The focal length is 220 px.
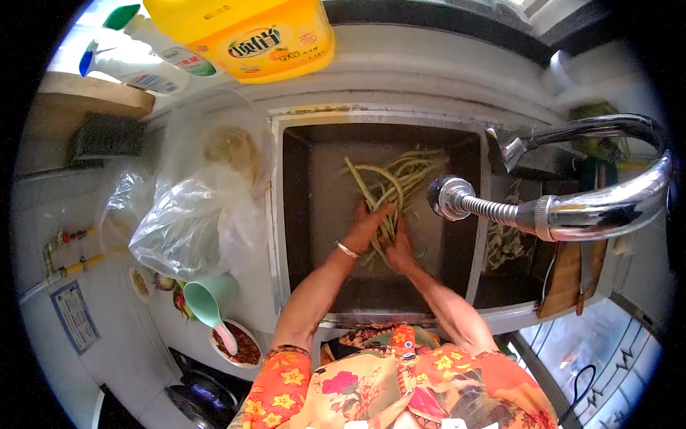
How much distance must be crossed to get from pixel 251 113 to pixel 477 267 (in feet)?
1.734

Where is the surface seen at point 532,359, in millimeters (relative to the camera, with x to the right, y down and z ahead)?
(1240, 897, 869)

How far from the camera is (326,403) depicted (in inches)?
6.87

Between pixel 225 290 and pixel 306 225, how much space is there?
25.3 cm

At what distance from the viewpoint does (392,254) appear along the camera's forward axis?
0.458 meters

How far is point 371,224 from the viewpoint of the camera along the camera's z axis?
429 mm

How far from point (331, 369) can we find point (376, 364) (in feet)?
0.190

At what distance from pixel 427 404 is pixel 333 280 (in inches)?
10.08

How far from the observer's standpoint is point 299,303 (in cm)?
33.4

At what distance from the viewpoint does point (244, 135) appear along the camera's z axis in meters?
0.350

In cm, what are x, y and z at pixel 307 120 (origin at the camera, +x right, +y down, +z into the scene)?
(-7.1, -18.6, 35.5)

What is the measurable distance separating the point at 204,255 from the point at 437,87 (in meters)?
0.475

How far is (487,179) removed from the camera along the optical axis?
1.121 feet

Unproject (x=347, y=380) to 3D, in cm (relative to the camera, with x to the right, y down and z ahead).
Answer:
(0.0, 17.4, 20.3)

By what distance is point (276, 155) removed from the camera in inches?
14.54

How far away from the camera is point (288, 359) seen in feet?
0.789

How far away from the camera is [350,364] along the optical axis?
0.233m
